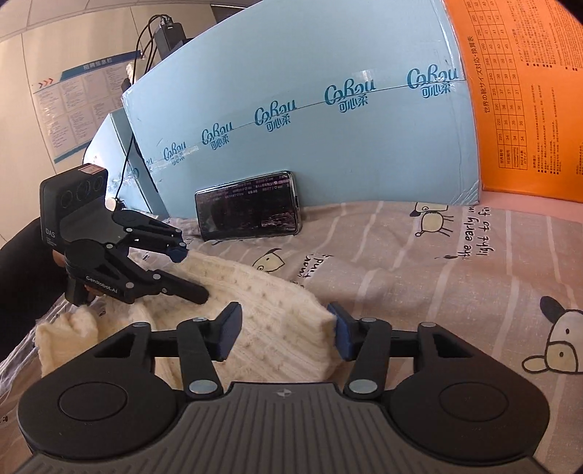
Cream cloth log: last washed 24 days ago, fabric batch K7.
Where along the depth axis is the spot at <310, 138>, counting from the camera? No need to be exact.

roughly 28cm

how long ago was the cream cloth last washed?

24 days ago

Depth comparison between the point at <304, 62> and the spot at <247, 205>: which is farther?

the spot at <247, 205>

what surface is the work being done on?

It's a beige fabric surface printed with cartoon animals.

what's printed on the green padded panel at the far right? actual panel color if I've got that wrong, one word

Orange

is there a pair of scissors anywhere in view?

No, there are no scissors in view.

